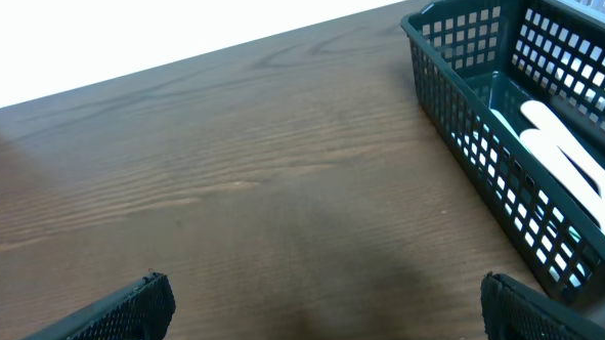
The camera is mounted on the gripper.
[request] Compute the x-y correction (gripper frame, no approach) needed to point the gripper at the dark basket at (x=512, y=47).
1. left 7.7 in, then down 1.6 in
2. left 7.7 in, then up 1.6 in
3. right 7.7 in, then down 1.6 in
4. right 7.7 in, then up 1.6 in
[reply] 4. right 7.7 in, then up 1.6 in
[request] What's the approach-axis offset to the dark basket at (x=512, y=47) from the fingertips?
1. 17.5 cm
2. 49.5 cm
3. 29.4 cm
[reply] 3. 29.4 cm
